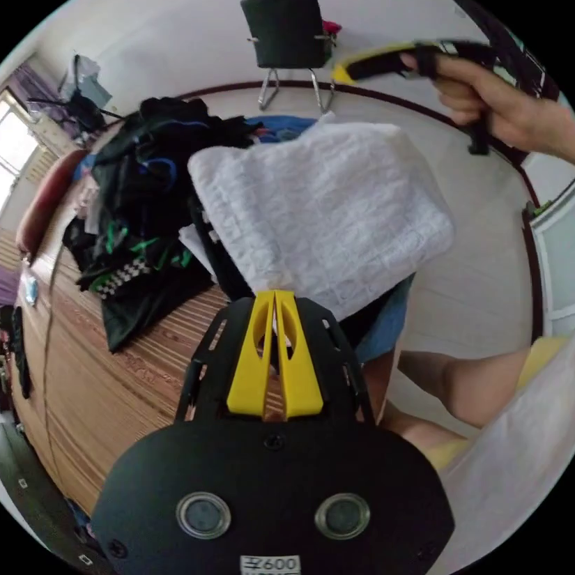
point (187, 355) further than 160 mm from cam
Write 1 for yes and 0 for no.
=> 1
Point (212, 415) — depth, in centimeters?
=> It's roughly 5 cm from the lens.
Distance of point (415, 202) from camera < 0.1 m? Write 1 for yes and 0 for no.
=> 0
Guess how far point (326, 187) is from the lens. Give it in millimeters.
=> 232 mm from the camera.
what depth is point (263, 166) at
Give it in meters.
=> Maybe 0.23 m.
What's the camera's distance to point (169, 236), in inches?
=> 14 in or so.
